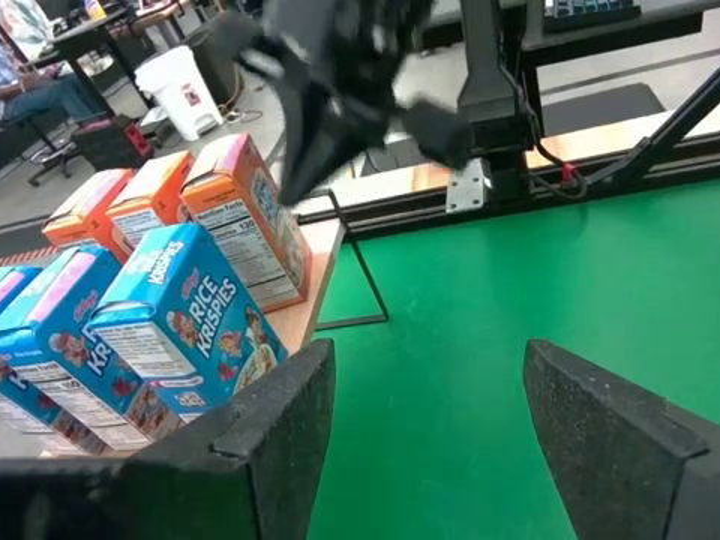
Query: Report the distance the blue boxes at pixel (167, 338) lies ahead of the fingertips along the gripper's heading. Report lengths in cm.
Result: about 12 cm
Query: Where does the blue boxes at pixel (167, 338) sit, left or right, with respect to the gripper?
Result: left
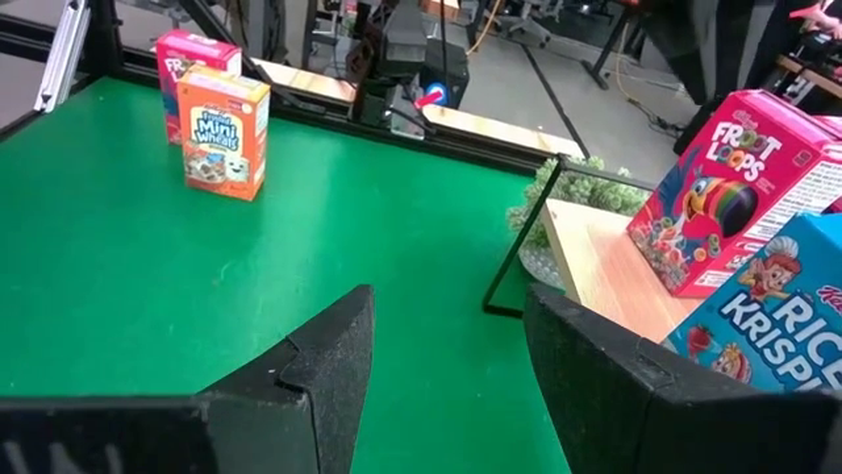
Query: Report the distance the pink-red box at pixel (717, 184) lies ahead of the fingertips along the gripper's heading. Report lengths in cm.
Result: about 18 cm
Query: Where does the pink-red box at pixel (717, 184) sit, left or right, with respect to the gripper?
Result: right
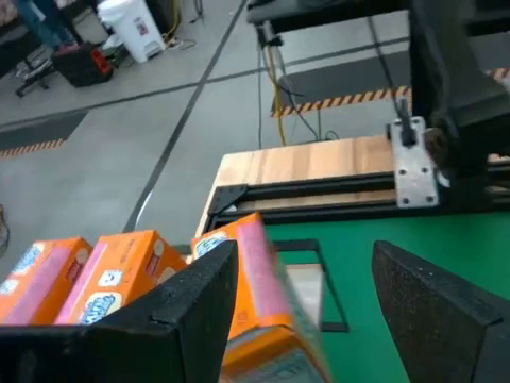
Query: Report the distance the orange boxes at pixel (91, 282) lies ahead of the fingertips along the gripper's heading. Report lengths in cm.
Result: about 7 cm
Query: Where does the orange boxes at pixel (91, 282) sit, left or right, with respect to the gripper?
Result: left
